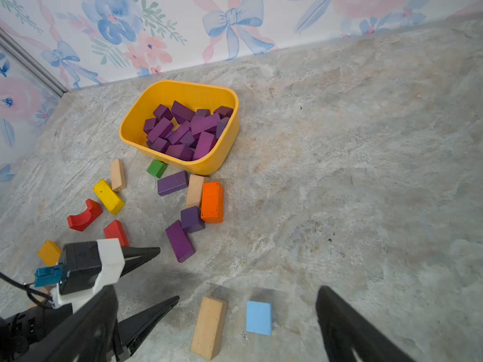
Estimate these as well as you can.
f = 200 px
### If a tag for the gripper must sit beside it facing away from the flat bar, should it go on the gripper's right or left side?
Right.

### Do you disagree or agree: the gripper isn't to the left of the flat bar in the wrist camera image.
Agree.

